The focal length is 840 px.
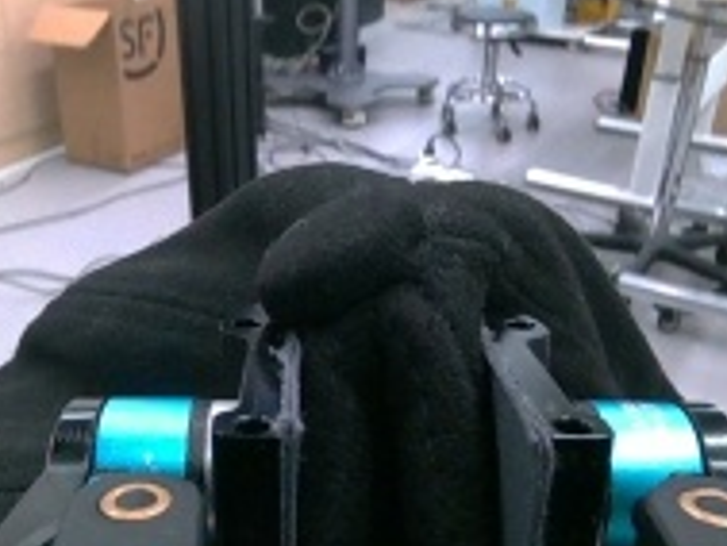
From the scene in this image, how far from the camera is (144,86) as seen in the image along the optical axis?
2767 mm

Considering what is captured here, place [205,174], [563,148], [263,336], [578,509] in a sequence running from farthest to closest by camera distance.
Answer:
1. [563,148]
2. [205,174]
3. [263,336]
4. [578,509]

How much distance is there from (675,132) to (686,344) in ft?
1.836

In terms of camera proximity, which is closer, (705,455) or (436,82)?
(705,455)

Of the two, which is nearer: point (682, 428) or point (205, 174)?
point (682, 428)

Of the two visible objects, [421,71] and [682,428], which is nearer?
[682,428]

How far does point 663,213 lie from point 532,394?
2.323 m

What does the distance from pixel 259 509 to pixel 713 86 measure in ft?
9.837

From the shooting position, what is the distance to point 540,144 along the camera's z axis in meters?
3.253

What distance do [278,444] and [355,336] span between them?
28 mm

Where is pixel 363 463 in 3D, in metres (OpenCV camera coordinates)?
(0.000, 0.022, 0.093)

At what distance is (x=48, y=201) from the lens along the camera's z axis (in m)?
2.578

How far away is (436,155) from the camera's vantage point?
3.086 meters

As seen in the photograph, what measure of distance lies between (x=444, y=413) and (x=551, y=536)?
0.064ft

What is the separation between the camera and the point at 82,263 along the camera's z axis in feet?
7.227

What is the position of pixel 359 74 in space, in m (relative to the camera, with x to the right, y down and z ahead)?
(-0.024, -0.846, 3.673)

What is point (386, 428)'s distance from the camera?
0.316 ft

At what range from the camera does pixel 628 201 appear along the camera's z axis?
2599 mm

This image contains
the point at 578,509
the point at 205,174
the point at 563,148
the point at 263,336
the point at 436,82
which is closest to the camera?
the point at 578,509

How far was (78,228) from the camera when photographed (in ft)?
7.895

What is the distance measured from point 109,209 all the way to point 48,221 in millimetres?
188

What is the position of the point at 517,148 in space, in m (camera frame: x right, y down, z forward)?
(0.561, -0.457, 3.185)

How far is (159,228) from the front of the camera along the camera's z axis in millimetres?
2421
